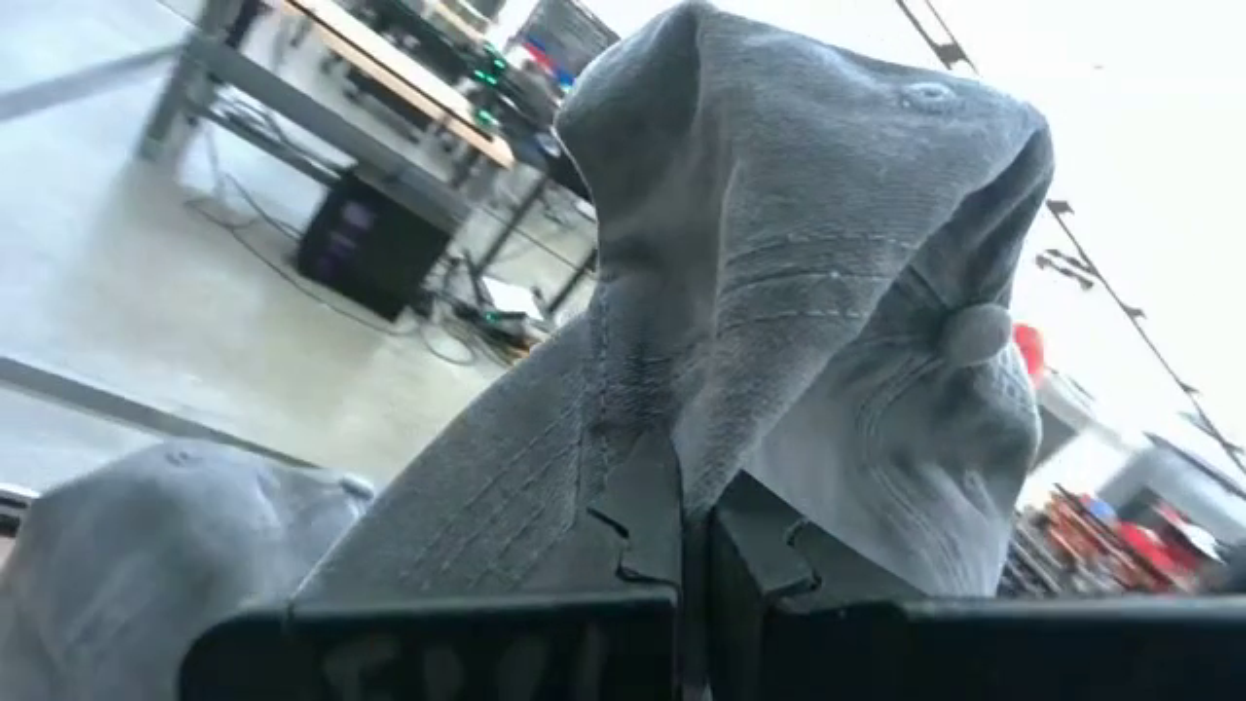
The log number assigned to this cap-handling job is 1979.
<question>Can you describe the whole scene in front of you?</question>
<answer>Your gripper is holding a piece of grey stitched fabric that looks like a cap, and a similar grey item is at the lower left. Behind it is a tilted view of a bright room with a pale floor, a workbench with equipment and green lights, and loose cables. Some red and blue items are visible off to the right.</answer>
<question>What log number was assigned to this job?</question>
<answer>The log number assigned to this job is 1979.</answer>
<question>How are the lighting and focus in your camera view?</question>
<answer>The upper right is washed out by bright light, and the background is somewhat blurry.</answer>
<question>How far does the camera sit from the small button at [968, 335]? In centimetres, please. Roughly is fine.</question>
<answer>approx. 12 centimeters</answer>
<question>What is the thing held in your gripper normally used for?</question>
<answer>It looks like a grey fabric cap, which is normally worn on the head to shade the face.</answer>
